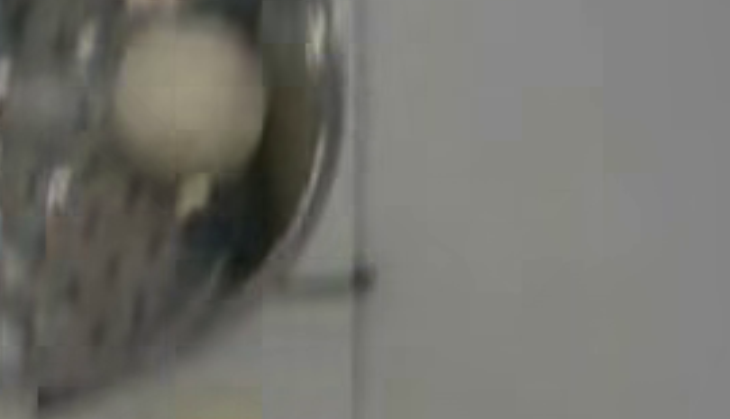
Given pixel (68, 350) and pixel (728, 17), return the one closer to the camera.

Pixel (68, 350)

Given pixel (642, 109) and pixel (325, 344), return the one closer to the camera.

Pixel (325, 344)

Given pixel (263, 233) and pixel (485, 255), return the one closer to the camera.

Pixel (263, 233)

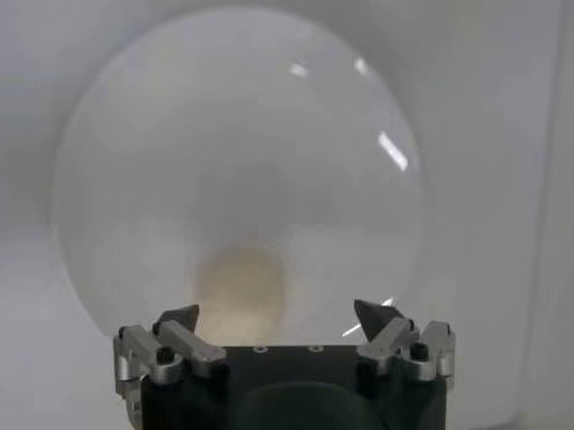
Given pixel (463, 16) and pixel (311, 106), return the one closer to the camera.

Pixel (311, 106)

Given pixel (403, 67) and pixel (222, 220), return the one closer to the camera.

Pixel (222, 220)

Given the bun at (243, 292) and pixel (519, 375), return the one closer to the camera.

The bun at (243, 292)

